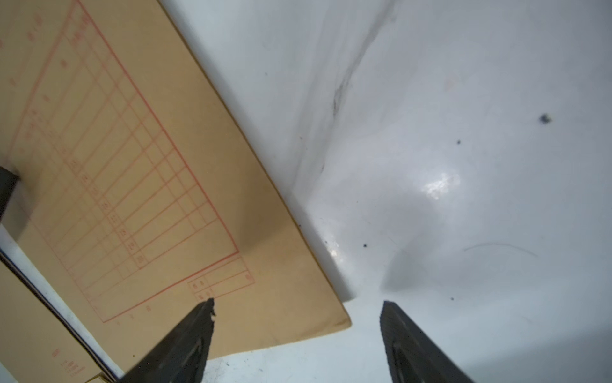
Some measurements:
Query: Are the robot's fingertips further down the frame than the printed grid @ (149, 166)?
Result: Yes.
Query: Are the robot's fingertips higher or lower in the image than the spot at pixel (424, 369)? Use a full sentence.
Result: The robot's fingertips are higher in the image.
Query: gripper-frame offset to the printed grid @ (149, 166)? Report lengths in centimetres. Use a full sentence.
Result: Along the gripper's own axes, the printed grid @ (149, 166) is offset from the fingertips by 8.7 cm to the left, 4.5 cm up and 5.3 cm forward.
